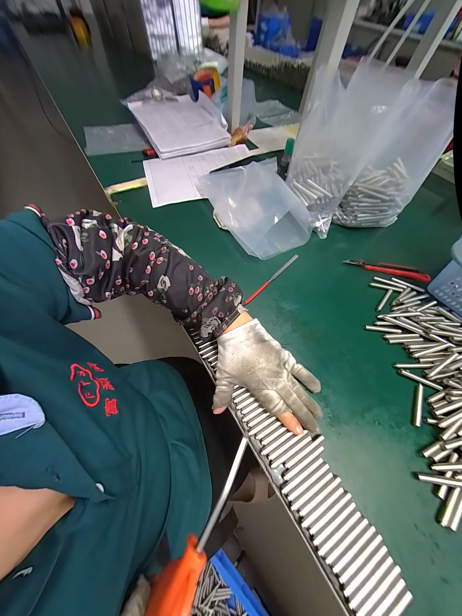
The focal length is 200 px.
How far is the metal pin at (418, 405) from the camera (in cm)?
27.5
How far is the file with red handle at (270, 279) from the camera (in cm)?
37.2
